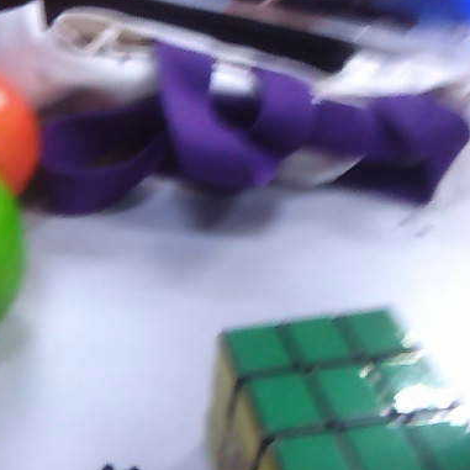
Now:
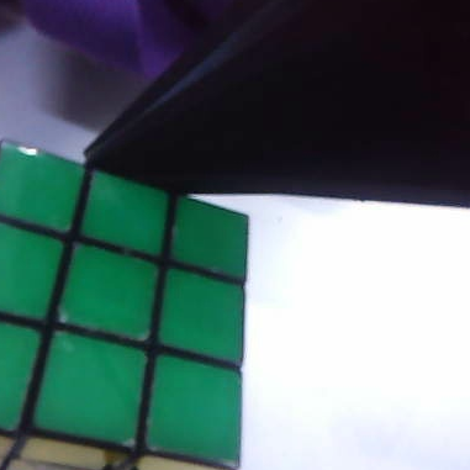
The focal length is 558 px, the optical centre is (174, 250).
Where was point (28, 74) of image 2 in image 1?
[174, 216]
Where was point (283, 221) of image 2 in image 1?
[373, 259]
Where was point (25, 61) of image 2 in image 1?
[168, 210]
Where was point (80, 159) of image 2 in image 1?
[225, 254]
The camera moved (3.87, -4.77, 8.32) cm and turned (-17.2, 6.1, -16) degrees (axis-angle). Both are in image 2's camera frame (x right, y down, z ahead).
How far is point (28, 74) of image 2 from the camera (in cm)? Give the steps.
In image 1: (174, 216)
Lens distortion: small
Without the rotation = (174, 216) rotated by (17.2, -6.1, 16) degrees = (147, 34)
Parallax in x = 147 - 28 = 119 px
Pixels from centre = 147 - 174 = -27 px
Depth = (focal length × move right - pixels from centre × move ahead) / parallax = (558 × 3.87 - (-27) × 8.32) / 119 = (2159.46 - (-224.64)) / 119 = 2384.1 / 119 = 20.0 cm
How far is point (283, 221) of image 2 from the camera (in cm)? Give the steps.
In image 1: (373, 259)
Lens distortion: small
Without the rotation = (373, 259) rotated by (17.2, -6.1, 16) degrees = (326, 139)
Parallax in y = 139 - 221 = -82 px
Pixels from centre = 139 - 250 = -111 px
Depth = (focal length × move down - pixels from centre × move ahead) / parallax = (558 × (-4.77) - (-111) × 8.32) / (-82) = (-2661.66 - (-923.52)) / (-82) = -1738.14 / (-82) = 21.2 cm
